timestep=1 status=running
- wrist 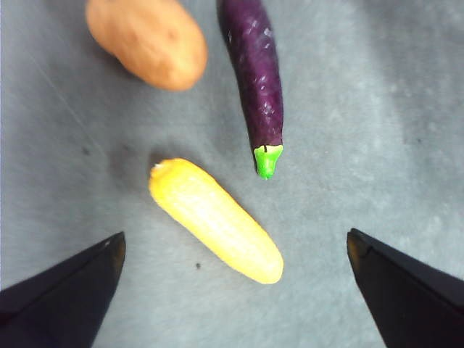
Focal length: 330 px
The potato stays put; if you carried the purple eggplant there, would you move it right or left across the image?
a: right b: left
b

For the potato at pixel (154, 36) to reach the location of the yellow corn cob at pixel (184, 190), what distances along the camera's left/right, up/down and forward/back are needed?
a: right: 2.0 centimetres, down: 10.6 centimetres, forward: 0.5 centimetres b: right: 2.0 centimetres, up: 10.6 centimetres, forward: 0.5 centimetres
a

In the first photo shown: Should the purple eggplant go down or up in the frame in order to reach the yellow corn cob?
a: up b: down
b

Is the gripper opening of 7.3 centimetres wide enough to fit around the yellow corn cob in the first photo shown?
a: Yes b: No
a

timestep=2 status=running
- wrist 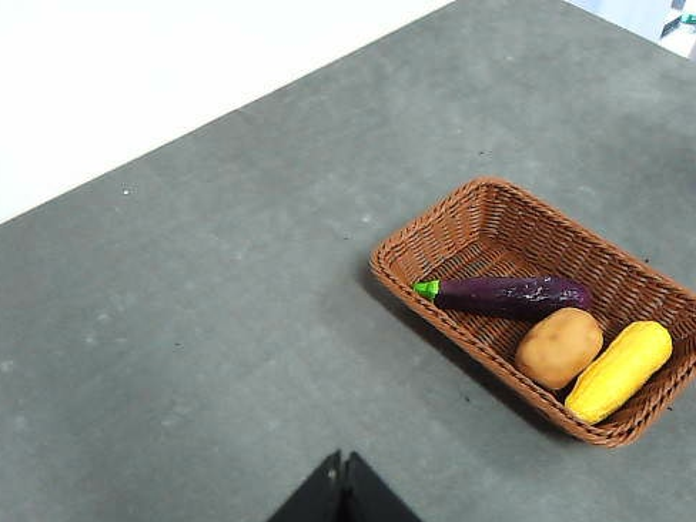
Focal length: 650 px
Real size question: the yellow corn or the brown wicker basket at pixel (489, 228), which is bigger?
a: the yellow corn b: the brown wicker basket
b

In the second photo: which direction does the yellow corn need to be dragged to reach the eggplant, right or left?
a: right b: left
b

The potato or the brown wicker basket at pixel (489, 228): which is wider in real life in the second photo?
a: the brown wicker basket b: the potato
a

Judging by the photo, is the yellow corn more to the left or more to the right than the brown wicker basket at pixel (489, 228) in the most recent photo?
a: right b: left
a

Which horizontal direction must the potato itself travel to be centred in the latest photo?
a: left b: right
a

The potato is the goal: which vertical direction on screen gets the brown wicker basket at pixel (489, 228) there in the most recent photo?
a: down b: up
a

